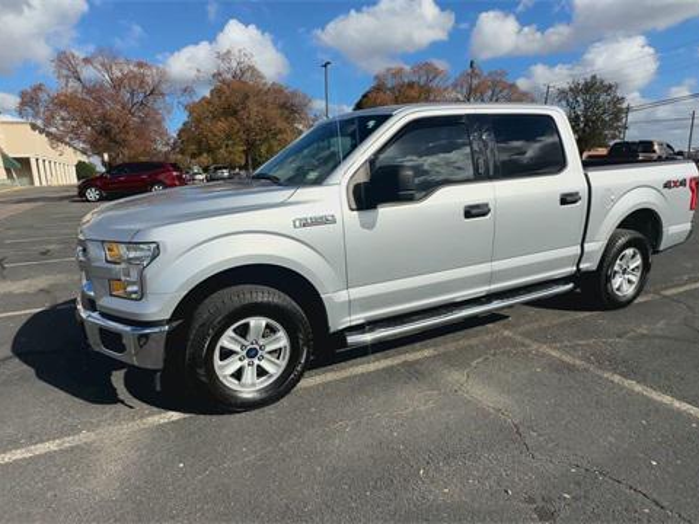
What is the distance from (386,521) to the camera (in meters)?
2.22

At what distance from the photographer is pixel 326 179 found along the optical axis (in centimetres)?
324

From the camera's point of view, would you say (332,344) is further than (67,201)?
No

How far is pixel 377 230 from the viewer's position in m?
3.30

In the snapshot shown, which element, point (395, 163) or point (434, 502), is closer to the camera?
point (434, 502)

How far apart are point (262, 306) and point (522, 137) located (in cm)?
267

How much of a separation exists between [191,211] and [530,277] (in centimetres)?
293

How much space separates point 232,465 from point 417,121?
2.66 m

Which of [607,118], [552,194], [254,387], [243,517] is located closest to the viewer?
[243,517]

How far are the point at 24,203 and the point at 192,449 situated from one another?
2897 centimetres

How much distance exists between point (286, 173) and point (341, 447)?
85.1 inches

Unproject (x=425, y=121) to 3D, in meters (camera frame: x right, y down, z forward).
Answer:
(0.57, -1.07, 3.62)

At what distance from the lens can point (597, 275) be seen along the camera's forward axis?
189 inches

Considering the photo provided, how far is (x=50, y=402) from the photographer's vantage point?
10.6ft

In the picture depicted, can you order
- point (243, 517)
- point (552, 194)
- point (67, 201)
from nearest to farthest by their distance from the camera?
point (243, 517)
point (552, 194)
point (67, 201)

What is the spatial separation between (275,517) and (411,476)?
2.43 ft

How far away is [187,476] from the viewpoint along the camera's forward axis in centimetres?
250

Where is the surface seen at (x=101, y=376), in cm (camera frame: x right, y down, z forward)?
(-195, 89, 360)

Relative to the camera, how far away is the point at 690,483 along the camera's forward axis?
2.48m

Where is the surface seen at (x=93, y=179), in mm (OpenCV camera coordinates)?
(-13367, -4300, 23952)

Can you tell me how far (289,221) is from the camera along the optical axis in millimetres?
3014

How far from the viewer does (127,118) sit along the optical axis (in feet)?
92.8

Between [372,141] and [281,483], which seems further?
[372,141]
